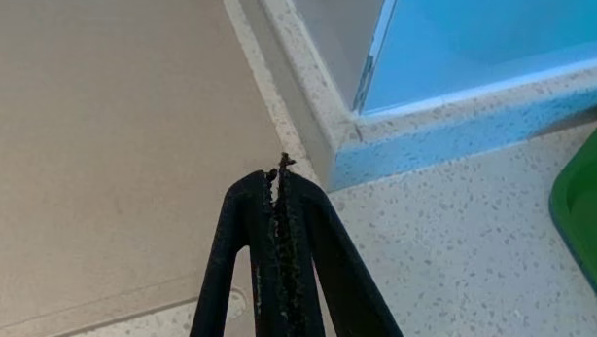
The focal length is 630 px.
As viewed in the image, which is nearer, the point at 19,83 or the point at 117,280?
the point at 117,280

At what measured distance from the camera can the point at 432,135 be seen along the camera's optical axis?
34.8 cm

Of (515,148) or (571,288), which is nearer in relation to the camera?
(571,288)

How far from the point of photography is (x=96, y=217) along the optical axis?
32.8 centimetres

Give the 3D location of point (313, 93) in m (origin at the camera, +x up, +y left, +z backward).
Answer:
(0.039, -0.006, -0.339)

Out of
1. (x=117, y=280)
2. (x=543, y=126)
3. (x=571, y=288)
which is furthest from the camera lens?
(x=543, y=126)

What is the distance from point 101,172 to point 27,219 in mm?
48

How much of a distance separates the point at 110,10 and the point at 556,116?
28.3 centimetres

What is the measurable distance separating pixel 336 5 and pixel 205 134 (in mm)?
106

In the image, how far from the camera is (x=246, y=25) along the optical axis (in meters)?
0.416

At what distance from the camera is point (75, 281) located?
0.307 m

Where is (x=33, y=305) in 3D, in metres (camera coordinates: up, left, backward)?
(-0.069, 0.135, -0.298)

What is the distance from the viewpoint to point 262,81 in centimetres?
39.2

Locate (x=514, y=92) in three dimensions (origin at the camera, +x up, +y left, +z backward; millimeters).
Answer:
(40, -114, -357)

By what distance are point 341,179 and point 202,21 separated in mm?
147

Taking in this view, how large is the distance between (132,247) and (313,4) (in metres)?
0.160

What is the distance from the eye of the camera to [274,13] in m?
0.370

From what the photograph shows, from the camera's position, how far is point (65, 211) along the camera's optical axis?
12.89 inches

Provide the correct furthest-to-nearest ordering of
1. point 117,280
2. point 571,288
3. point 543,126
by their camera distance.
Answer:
point 543,126, point 571,288, point 117,280

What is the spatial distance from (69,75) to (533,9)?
25.8cm

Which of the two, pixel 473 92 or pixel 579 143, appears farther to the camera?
pixel 579 143

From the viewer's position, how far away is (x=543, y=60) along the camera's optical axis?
355 mm

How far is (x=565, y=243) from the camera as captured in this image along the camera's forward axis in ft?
1.179
